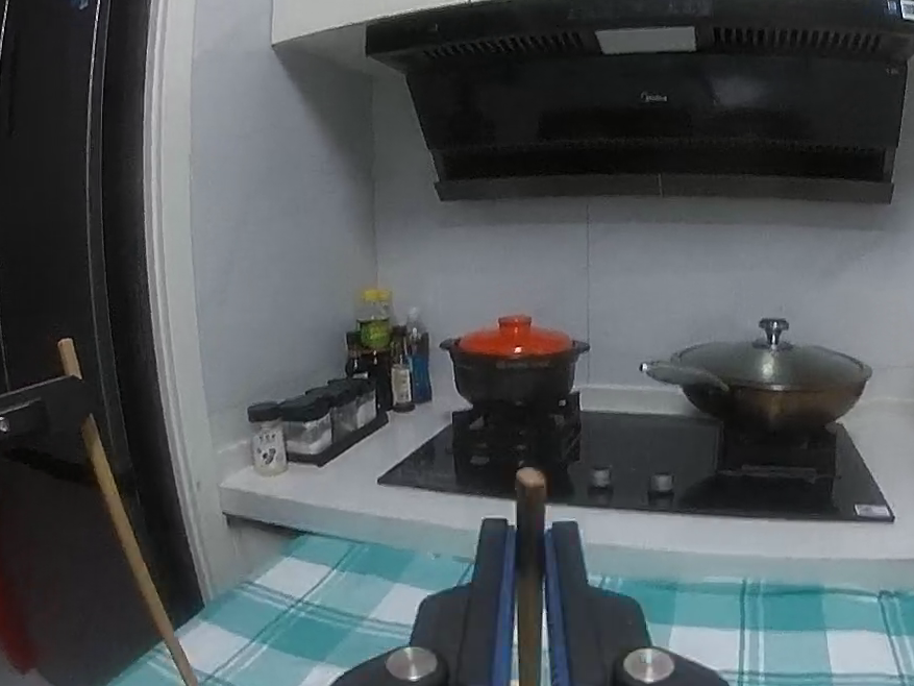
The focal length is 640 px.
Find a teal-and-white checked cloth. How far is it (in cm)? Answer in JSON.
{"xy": [272, 640], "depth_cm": 64.3}
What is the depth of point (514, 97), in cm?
106.7
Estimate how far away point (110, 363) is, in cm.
89.1
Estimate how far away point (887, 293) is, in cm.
112.3
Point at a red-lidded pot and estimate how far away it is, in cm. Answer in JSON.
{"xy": [510, 363], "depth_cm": 101.0}
